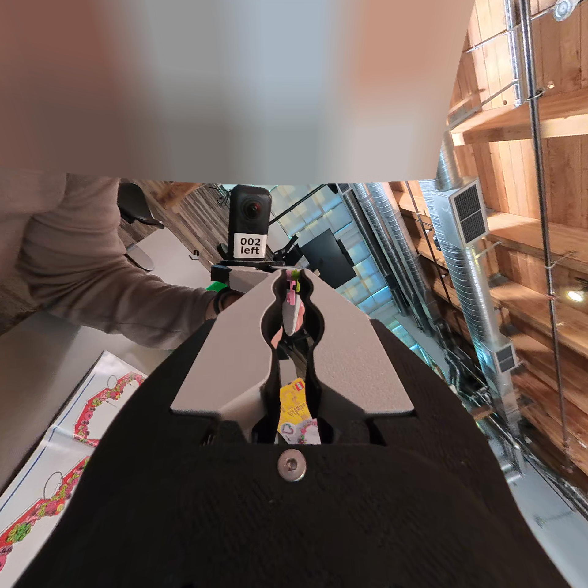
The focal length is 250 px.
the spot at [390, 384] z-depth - 7 cm.
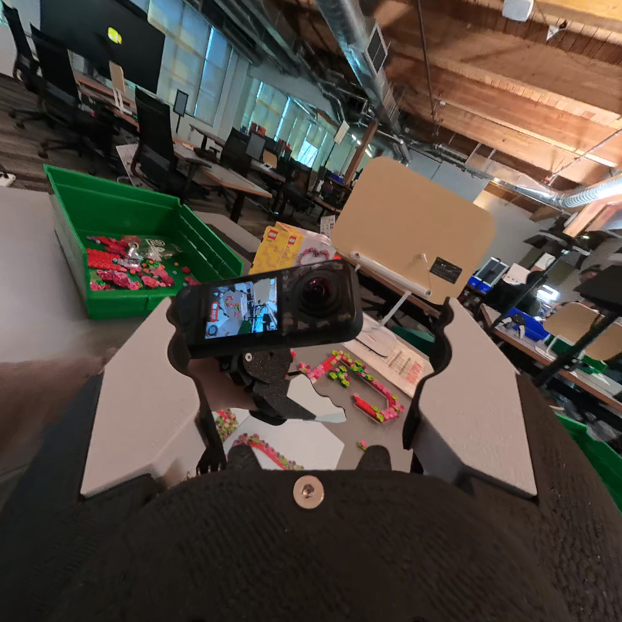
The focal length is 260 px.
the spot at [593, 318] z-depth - 145 cm.
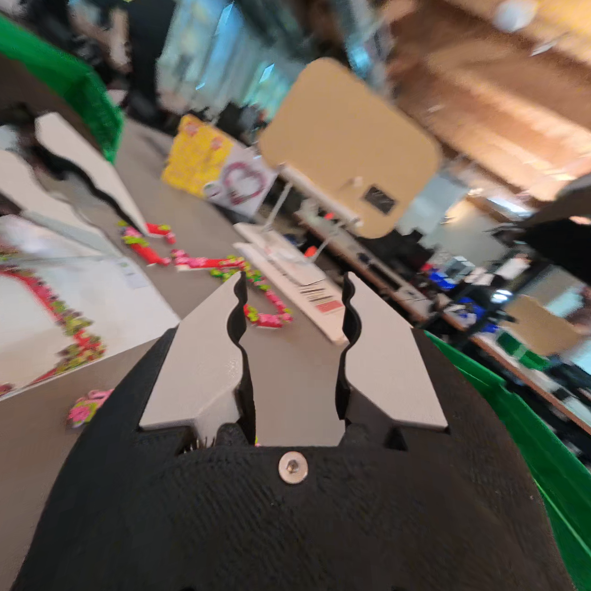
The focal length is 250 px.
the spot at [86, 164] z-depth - 20 cm.
